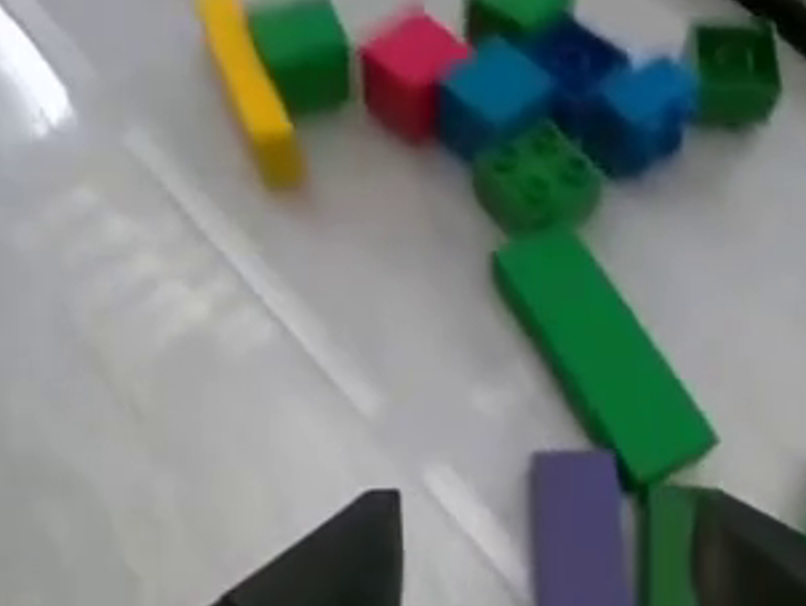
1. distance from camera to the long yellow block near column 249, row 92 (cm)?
It's roughly 29.7 centimetres from the lens.
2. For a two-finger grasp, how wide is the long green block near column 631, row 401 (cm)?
Approximately 3.2 centimetres.
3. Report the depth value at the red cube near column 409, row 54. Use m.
I'd estimate 0.302 metres.
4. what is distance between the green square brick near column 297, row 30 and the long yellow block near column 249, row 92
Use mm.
About 31 millimetres apart.
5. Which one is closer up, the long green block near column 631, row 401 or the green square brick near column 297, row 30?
The long green block is nearer.
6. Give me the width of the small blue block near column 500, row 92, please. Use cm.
I'd say 4.1 centimetres.
